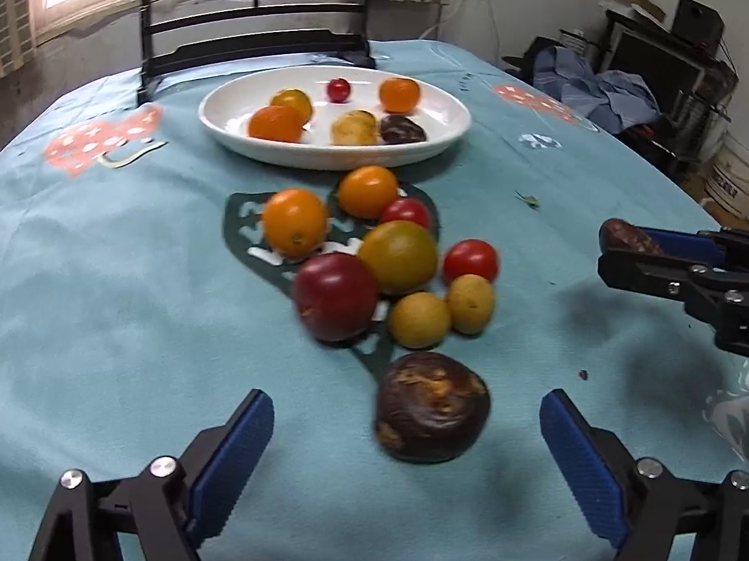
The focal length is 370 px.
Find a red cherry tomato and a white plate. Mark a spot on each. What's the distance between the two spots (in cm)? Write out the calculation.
Red cherry tomato: at (473, 256), depth ≈ 18.9 cm
White plate: at (225, 111), depth ≈ 29.2 cm
Offset across the image ≈ 26.1 cm
Depth offset = 29.2 - 18.9 = 10.3 cm
Total distance = √(offset across the image² + depth offset²) = √(26.1² + 10.3²) = 28.1 cm
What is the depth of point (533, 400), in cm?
15.8
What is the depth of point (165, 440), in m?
0.118
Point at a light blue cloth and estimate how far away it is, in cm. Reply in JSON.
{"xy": [103, 328], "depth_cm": 14.3}
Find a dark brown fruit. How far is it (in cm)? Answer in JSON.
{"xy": [433, 406], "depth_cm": 12.7}
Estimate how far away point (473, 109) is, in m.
0.394
